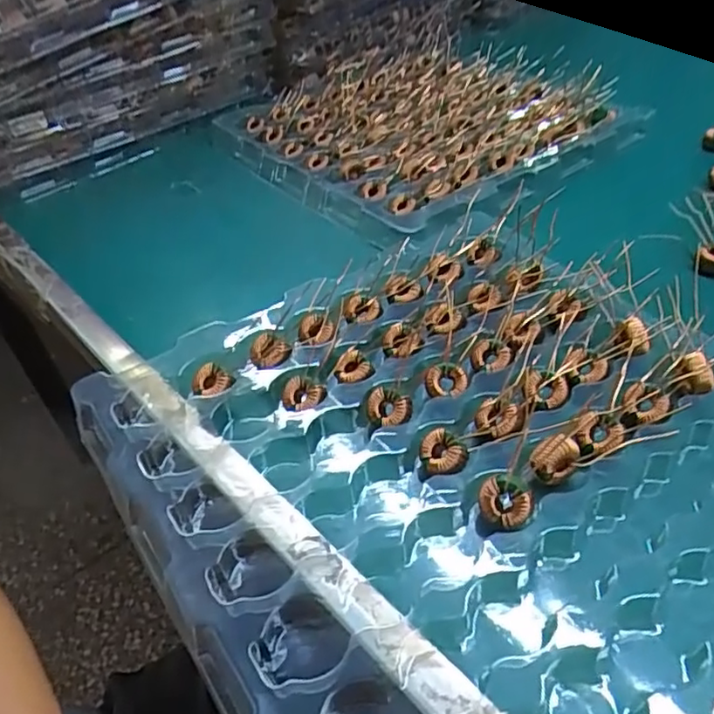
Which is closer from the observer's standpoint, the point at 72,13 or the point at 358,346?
the point at 358,346

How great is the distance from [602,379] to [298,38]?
569 mm

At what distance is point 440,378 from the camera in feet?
1.066

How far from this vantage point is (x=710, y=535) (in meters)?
0.261

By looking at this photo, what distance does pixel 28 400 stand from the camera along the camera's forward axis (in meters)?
1.347

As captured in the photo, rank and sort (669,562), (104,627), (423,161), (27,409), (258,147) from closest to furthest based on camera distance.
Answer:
(669,562) < (423,161) < (258,147) < (104,627) < (27,409)

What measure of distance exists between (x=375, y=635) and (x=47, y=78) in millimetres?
511

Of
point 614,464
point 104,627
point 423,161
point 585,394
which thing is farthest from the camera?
point 104,627

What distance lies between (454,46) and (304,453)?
1.805 ft

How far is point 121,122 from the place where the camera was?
0.590 m

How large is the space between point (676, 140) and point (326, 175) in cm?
29.5

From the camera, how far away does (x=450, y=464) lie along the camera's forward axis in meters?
0.285

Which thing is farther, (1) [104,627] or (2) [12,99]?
(1) [104,627]

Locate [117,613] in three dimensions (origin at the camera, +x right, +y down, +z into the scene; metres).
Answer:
(-0.386, 0.413, 1.014)

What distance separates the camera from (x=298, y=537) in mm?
274

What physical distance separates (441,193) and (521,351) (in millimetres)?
190

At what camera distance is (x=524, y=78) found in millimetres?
603

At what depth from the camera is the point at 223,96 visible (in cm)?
63.8

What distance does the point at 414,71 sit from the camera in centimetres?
68.9

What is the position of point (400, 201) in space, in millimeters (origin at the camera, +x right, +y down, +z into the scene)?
(32, -117, 470)

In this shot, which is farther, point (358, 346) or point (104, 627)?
point (104, 627)

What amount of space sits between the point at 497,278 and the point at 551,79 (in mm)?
313

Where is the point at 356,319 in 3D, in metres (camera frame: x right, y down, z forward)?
(0.000, -0.022, 0.366)
